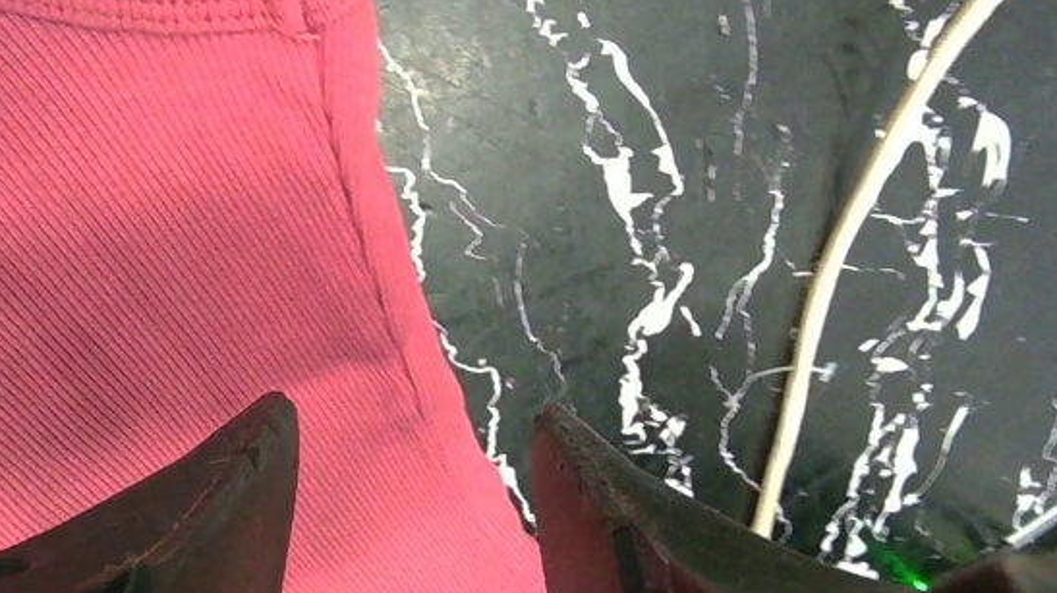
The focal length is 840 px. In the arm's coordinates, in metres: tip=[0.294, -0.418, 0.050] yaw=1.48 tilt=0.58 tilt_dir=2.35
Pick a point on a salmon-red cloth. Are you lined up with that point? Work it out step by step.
Salmon-red cloth: at (14, 228)
Spot straight below the gripper: (356, 344)
Gap right in the image ~ -0.059 m
Gap up in the image ~ 0.033 m
Image right, in the arm's axes = (cos(yaw), sin(yaw)) = (cos(1.48), sin(1.48)) = (0.091, 0.996)
Image up, in the arm's axes = (-sin(yaw), cos(yaw)) = (-0.996, 0.091)
Move = gap right * image right + gap up * image up = -0.059 * (0.091, 0.996) + 0.033 * (-0.996, 0.091) = (-0.038, -0.056) m
New position = tip + move = (0.294, -0.418) + (-0.038, -0.056) = (0.256, -0.474) m
Length of the move = sqrt((-0.038)**2 + (-0.056)**2) = 0.068 m
Lined up (within 0.02 m)? 0.068 >= 0.02, so no
